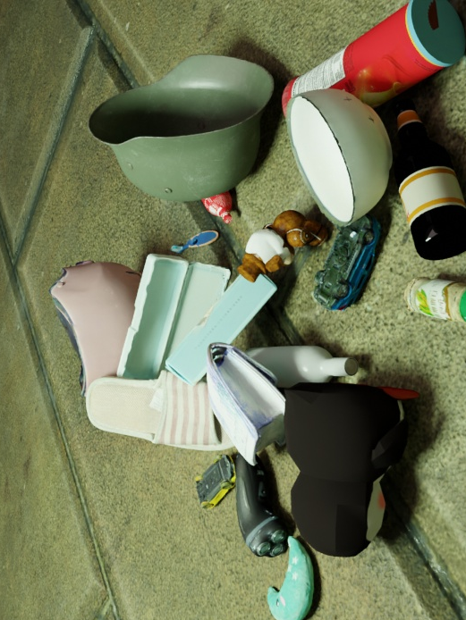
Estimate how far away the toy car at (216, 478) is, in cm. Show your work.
Edge pixels: (234, 464), (199, 501)
Actual size ≈ 7.2 cm
Apparent size = √((234 - 199)² + (501 - 464)²) = 51 px
Focal length ≈ 820 px
Distance = focal length × actual size / apparent size = 820 × 7.2 / 51 = 115.8 cm
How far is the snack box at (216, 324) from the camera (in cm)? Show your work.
Edge pixels: (264, 274), (177, 377)
Actual size ≈ 17.8 cm
Apparent size = √((264 - 177)² + (377 - 274)²) = 135 px
Distance = focal length × actual size / apparent size = 820 × 17.8 / 135 = 108.1 cm
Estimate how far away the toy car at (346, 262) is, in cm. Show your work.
Edge pixels: (372, 216), (326, 308)
Actual size ≈ 12.0 cm
Apparent size = √((372 - 326)² + (308 - 216)²) = 103 px
Distance = focal length × actual size / apparent size = 820 × 12.0 / 103 = 95.5 cm
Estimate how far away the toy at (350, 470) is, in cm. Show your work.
Edge pixels: (346, 383), (346, 557)
Actual size ≈ 18.5 cm
Apparent size = 557 - 383 = 174 px
Distance = focal length × actual size / apparent size = 820 × 18.5 / 174 = 87.2 cm
